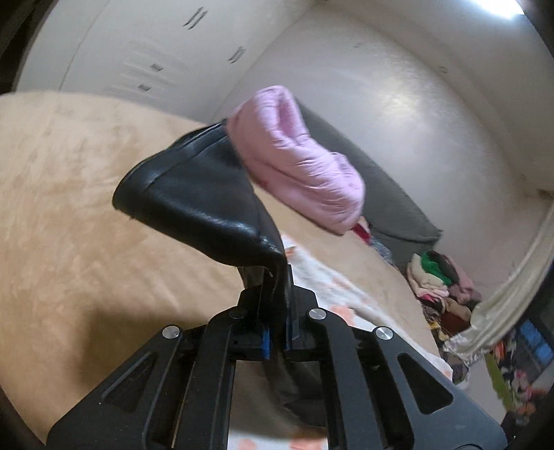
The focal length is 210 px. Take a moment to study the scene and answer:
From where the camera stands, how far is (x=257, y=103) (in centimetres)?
76.8

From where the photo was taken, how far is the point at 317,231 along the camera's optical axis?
94.7 cm

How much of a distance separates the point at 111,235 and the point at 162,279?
0.323 ft

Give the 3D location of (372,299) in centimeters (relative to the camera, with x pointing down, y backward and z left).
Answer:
(28.8, -73.2, -36.6)

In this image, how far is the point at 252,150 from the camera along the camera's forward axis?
2.848 feet

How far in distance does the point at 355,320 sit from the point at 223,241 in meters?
0.553

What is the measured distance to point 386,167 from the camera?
1.949m

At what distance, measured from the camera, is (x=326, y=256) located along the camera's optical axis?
772mm

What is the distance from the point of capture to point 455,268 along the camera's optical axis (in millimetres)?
1482

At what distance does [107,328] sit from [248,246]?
0.214m

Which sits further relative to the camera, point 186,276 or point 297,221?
point 297,221

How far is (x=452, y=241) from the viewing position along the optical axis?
183.8 centimetres

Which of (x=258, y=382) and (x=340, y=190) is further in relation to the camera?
(x=340, y=190)

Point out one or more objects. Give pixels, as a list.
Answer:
- tan plush bedspread [68, 207]

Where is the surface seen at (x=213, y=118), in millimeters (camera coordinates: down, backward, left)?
(-1317, -2334, 786)

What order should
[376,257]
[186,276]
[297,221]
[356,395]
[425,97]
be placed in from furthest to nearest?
[425,97]
[376,257]
[297,221]
[186,276]
[356,395]

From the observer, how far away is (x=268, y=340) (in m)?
0.069

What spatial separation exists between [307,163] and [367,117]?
5.264 ft
